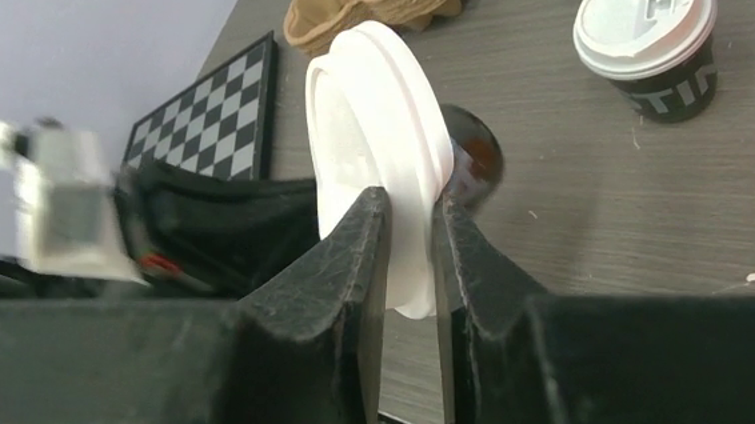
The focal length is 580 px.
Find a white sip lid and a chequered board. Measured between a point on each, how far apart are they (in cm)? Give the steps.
White sip lid: at (380, 144), depth ≈ 14.3 cm
Chequered board: at (207, 131), depth ≈ 78.0 cm
Offset in the image plane ≈ 28.1 cm
Depth offset = 78.0 - 14.3 = 63.7 cm
Straight-line distance = √(offset in the image plane² + depth offset²) = √(28.1² + 63.7²) = 69.6 cm
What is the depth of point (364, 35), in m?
0.154
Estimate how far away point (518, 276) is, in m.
0.091
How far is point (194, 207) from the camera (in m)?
0.294
